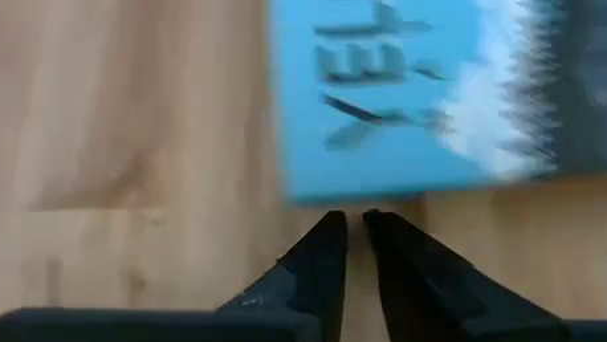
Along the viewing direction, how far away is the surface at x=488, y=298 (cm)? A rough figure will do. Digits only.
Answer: 6
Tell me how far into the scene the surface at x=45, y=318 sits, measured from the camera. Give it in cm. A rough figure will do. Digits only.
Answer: 4
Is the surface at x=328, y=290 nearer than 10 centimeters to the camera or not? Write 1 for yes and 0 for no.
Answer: 1
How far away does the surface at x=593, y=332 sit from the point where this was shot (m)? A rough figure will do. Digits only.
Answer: 0.03
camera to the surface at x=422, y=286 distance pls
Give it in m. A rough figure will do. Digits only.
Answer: 0.07
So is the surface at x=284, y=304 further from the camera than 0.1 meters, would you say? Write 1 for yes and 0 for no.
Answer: 0
